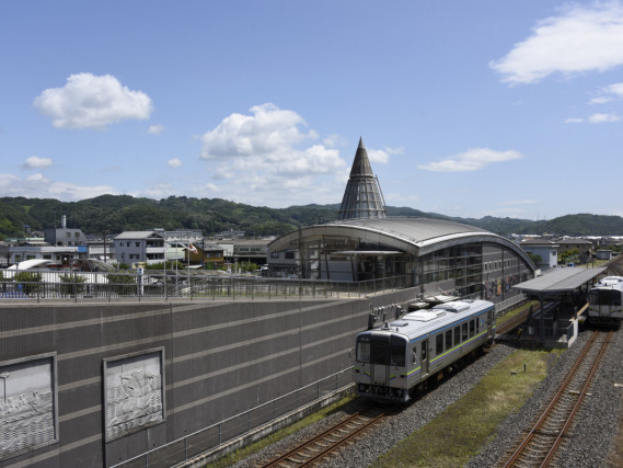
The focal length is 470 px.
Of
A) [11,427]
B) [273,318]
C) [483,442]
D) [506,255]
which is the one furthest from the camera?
[506,255]

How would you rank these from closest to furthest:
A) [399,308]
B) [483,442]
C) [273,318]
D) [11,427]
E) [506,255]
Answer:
[11,427]
[483,442]
[273,318]
[399,308]
[506,255]

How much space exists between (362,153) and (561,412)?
152 ft

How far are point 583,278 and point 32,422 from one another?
153 feet

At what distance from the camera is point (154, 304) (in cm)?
1734

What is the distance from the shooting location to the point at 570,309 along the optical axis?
44.9m

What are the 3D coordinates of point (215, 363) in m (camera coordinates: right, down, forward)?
(-4.07, 5.47, 19.78)

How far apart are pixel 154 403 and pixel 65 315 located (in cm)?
497

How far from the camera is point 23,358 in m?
13.5

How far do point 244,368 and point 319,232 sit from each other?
2065 cm

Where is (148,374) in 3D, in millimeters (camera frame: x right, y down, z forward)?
(-5958, 5124, 17087)

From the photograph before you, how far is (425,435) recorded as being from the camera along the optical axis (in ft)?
64.5

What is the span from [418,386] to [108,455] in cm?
1503

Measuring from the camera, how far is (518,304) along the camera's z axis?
6156 centimetres

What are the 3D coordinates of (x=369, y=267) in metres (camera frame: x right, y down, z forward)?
(4.89, 2.87, 39.45)

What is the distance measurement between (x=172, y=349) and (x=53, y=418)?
4657 millimetres

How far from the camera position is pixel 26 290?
49.8 feet

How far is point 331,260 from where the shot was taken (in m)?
41.6

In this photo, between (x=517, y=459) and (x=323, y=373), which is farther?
(x=323, y=373)

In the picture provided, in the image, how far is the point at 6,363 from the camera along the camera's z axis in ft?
43.2

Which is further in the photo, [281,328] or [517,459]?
[281,328]

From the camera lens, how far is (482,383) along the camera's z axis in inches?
1064
